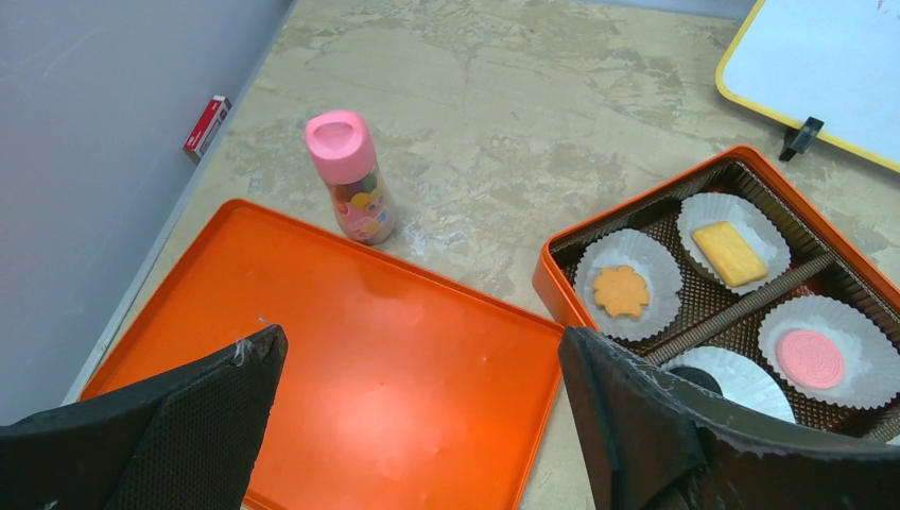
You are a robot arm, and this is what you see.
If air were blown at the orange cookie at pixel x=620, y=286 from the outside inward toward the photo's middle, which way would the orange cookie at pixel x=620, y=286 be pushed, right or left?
Left
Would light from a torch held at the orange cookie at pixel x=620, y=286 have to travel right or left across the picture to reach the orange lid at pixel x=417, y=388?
Left
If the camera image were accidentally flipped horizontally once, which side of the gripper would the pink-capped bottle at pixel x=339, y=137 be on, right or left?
Right
